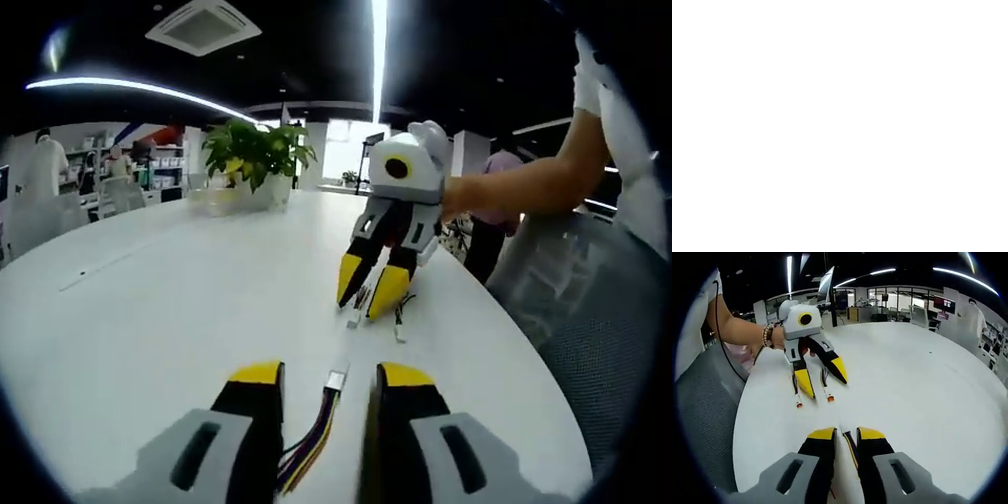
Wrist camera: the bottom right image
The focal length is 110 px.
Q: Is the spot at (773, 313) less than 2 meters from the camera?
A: no
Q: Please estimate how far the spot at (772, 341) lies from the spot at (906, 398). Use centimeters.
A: Straight line: 31.7 centimeters.
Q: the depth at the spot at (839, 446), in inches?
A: 4.6 inches, roughly.
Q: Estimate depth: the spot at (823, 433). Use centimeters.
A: 9.4 centimeters, roughly.
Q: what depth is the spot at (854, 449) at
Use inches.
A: It's roughly 4.4 inches from the lens.
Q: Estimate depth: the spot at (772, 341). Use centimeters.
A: Maybe 22.1 centimeters.
